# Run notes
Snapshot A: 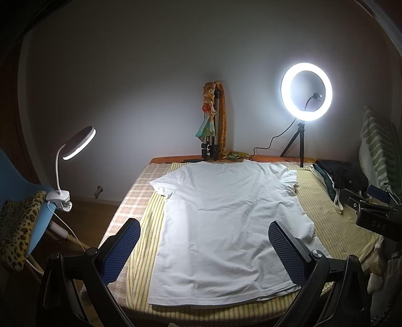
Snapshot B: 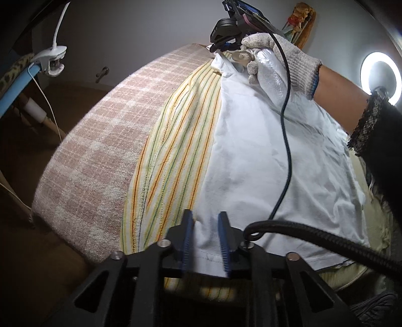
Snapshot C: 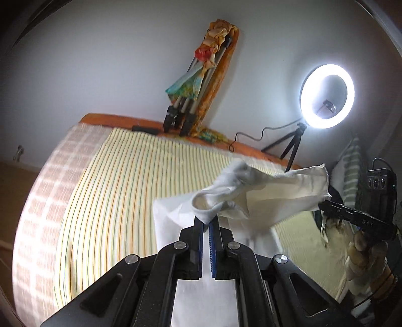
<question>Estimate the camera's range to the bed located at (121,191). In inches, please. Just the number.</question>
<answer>9.0</answer>
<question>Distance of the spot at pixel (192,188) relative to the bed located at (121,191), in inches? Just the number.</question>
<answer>5.2</answer>
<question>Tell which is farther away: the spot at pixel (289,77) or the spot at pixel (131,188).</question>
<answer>spot at pixel (289,77)</answer>
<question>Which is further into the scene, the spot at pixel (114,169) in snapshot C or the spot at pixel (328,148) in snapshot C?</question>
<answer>spot at pixel (328,148) in snapshot C</answer>
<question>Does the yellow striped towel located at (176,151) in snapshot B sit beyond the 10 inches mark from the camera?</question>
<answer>nope</answer>
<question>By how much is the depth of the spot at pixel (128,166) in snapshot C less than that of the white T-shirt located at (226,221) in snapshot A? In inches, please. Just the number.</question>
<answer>4.1</answer>
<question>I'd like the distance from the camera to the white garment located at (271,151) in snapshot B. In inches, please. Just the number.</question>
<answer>7.1</answer>
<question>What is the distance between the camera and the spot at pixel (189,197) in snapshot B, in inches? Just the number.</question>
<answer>5.2</answer>
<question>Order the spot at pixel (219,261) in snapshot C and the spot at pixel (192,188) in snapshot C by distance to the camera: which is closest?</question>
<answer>spot at pixel (219,261) in snapshot C</answer>
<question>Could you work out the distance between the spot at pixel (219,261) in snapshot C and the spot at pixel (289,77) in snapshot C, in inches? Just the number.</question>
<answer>21.0</answer>
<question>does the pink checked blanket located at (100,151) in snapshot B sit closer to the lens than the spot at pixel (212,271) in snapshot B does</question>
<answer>nope</answer>
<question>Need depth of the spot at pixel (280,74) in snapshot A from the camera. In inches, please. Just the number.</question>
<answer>19.8</answer>
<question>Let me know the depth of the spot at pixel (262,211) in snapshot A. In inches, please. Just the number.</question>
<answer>15.4</answer>
